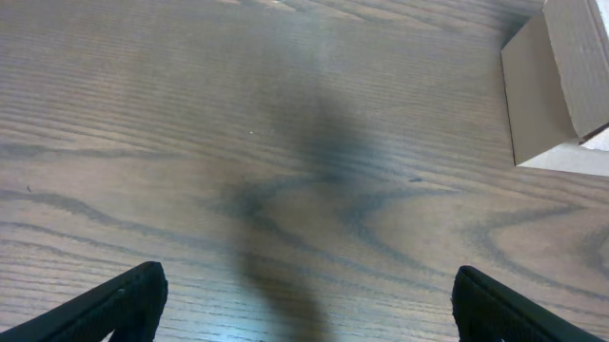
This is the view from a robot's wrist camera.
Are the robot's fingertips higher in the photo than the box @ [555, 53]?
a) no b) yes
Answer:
a) no
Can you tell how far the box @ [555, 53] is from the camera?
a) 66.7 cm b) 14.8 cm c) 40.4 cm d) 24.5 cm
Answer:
d) 24.5 cm
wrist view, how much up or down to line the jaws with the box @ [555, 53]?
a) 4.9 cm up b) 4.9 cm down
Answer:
a) 4.9 cm up
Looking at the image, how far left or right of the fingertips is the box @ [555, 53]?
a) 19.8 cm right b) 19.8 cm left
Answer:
a) 19.8 cm right
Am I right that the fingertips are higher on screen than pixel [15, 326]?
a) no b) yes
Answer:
b) yes
